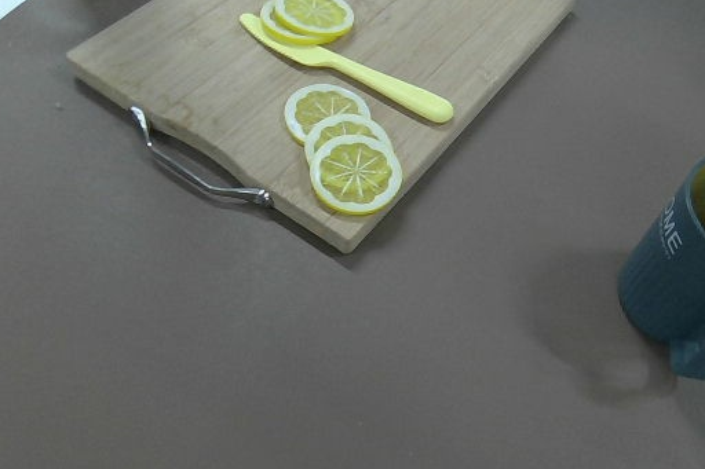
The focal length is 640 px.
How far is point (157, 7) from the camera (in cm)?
46.2
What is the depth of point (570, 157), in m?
0.475
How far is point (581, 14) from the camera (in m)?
0.560
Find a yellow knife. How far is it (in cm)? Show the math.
Location: (423, 102)
Edge pixels: (241, 24), (452, 116)
Apparent size = √((452 − 241)² + (116 − 24)²) = 230 px
Actual size ≈ 16.8 cm
Distance = focal length × actual size / apparent size = 640 × 16.8 / 230 = 46.7 cm
